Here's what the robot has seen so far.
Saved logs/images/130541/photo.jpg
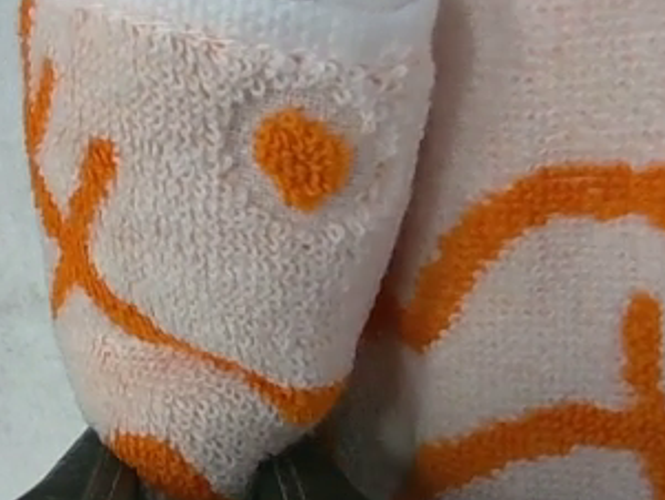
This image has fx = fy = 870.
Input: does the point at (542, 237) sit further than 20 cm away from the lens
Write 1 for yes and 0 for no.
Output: 0
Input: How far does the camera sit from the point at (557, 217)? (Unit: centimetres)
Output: 11.0
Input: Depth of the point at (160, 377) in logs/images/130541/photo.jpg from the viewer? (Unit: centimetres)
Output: 10.4
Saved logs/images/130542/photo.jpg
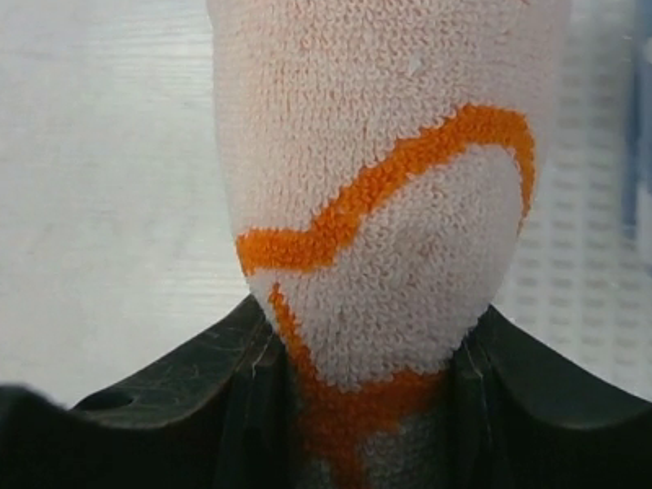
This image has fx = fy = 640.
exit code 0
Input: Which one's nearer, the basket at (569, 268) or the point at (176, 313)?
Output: basket at (569, 268)
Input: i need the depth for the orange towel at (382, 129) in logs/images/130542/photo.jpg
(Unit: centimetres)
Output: 9.0
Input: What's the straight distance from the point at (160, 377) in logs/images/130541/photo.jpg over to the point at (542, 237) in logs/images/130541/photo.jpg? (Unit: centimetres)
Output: 5.0
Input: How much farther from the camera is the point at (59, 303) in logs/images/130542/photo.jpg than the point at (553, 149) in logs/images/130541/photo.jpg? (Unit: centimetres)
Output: 27.0
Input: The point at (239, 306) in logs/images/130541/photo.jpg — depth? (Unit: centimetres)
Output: 10.1
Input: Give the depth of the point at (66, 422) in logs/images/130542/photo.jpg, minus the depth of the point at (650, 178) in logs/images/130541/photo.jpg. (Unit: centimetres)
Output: -6.2
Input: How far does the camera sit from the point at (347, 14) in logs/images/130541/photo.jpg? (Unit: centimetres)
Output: 9.1
